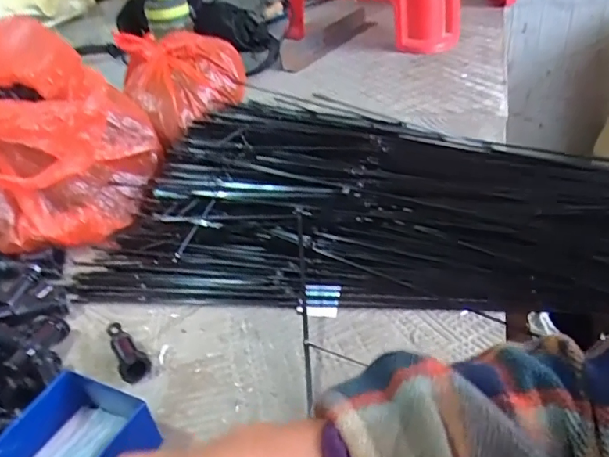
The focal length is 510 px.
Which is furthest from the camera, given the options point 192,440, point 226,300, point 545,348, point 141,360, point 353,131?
point 353,131

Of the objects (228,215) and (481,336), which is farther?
(228,215)

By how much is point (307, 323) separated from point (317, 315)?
1.1cm

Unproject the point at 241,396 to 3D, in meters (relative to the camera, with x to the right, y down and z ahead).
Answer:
(-0.048, 0.128, 0.389)

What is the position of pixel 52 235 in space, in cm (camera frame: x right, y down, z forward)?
(-27.3, 0.7, 55.5)

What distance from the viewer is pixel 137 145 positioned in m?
0.61

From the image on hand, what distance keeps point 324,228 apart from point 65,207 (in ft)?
0.94

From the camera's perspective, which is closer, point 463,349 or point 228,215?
point 463,349

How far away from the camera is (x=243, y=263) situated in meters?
0.50

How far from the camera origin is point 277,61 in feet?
3.46

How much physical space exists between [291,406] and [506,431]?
0.553ft

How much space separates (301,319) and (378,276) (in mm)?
81

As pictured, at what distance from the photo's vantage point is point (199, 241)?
0.53 m

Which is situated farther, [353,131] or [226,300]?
[353,131]

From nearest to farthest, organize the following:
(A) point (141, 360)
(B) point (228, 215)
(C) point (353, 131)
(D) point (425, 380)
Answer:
(D) point (425, 380)
(A) point (141, 360)
(B) point (228, 215)
(C) point (353, 131)

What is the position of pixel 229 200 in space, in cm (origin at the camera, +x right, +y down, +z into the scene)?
(-7.9, -2.9, 54.1)

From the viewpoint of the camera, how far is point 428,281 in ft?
1.47

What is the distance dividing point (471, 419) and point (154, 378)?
259 mm

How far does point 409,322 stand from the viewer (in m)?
0.43

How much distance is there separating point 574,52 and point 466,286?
115.3 centimetres

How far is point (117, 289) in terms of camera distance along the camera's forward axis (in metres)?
0.51

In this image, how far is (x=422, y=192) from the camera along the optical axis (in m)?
0.50

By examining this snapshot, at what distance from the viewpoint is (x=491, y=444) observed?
9.91 inches
